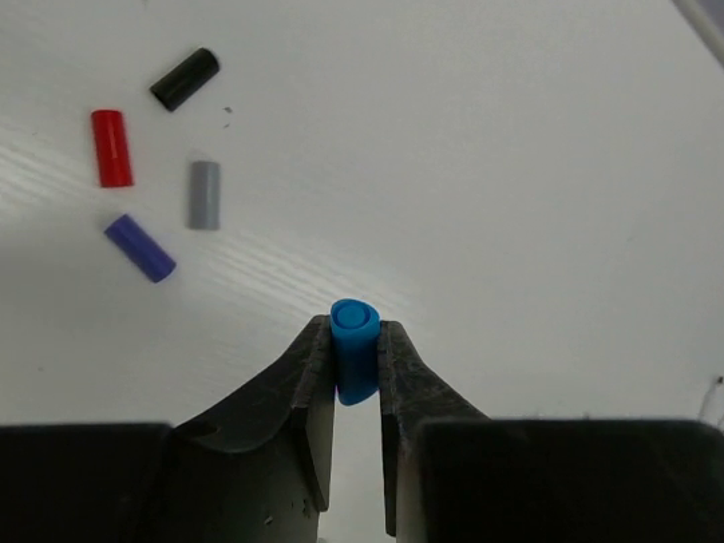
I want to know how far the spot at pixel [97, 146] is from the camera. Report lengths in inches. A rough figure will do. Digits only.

8

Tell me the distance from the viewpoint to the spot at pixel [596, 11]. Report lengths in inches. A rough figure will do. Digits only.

14

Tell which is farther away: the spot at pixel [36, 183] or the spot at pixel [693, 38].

spot at pixel [693, 38]

